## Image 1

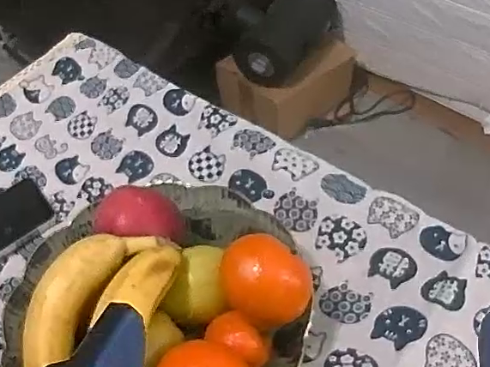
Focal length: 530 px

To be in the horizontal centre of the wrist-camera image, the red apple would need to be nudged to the right.
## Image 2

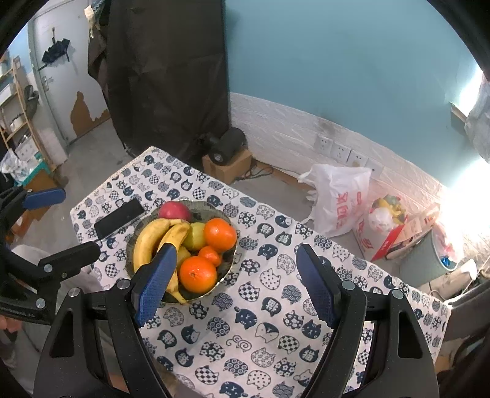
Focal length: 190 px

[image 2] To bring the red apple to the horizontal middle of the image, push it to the right.
